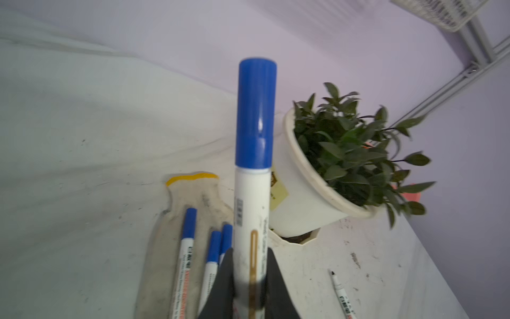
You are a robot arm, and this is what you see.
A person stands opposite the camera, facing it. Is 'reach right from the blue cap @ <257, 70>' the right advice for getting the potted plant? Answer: No
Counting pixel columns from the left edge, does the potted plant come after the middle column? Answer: Yes
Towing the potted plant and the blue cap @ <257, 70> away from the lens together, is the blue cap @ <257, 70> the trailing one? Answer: Yes
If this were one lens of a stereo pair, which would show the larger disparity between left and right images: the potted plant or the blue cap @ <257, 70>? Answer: The blue cap
